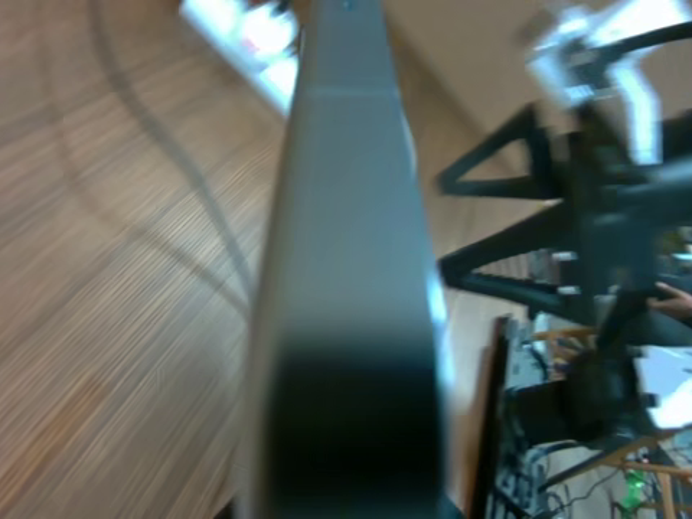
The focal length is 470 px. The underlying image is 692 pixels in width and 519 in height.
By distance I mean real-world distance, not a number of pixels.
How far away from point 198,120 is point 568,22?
0.328 metres

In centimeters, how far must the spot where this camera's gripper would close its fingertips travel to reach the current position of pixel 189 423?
25.6

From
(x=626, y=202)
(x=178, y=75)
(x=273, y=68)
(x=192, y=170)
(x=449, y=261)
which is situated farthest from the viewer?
(x=273, y=68)

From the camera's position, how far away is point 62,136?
1.103 feet

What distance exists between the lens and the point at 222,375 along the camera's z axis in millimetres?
345

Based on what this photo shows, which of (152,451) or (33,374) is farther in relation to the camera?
(152,451)

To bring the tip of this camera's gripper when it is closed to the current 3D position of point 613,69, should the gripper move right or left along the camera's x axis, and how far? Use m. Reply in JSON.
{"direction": "right", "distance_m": 0.118}

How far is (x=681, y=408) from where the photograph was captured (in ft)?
1.318

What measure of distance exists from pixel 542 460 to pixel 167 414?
1.371ft

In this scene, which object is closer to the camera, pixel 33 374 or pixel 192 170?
pixel 33 374

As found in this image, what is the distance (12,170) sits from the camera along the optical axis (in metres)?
0.304

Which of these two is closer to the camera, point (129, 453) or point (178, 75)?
point (129, 453)

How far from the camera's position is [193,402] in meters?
0.323

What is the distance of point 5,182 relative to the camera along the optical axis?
11.74 inches

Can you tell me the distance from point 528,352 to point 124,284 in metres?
0.477

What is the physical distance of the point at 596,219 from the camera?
7.79 inches

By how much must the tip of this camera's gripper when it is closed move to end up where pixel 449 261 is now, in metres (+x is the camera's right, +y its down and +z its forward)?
(0.055, -0.033, 0.147)

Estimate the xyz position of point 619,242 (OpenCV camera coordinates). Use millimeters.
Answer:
(122, -7, 209)

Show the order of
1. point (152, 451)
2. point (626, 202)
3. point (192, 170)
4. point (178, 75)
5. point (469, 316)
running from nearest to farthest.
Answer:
point (626, 202) → point (152, 451) → point (192, 170) → point (178, 75) → point (469, 316)

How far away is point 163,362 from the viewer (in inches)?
12.61

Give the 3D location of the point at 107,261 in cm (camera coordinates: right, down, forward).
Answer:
(-16.6, 0.2, 32.2)

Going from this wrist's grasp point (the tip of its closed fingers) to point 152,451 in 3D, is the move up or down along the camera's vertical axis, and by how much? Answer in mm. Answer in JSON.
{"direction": "down", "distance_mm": 88}

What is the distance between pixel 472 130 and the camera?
0.846 m

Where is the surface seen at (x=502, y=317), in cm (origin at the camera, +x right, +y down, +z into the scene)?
(21.1, 7.9, 63.4)

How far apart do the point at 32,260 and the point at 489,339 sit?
1.635ft

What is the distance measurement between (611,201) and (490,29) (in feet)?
2.194
